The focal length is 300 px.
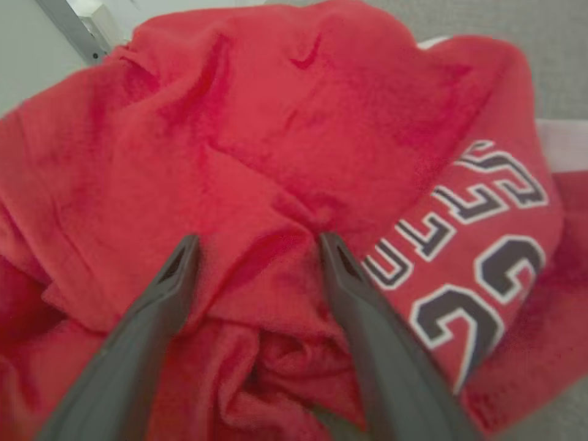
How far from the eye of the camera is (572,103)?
15.1 centimetres

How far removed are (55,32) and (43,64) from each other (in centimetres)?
6.9

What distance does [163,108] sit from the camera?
0.443ft

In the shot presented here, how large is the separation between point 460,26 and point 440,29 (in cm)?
1.2

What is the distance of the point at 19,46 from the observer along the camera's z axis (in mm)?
505

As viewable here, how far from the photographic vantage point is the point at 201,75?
14.0 cm

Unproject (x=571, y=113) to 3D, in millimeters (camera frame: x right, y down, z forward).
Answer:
(127, -49, 147)

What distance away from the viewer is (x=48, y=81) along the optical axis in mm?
567

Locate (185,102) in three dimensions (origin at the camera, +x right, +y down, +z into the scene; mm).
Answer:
(-52, -57, 139)

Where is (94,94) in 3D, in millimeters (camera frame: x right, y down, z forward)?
(-103, -66, 144)

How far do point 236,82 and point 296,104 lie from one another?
34 millimetres

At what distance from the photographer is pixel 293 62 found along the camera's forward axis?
139 millimetres

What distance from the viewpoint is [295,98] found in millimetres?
136

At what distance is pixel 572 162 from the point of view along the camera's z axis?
0.130 metres

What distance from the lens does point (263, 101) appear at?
0.139m

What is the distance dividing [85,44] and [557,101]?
0.769 metres
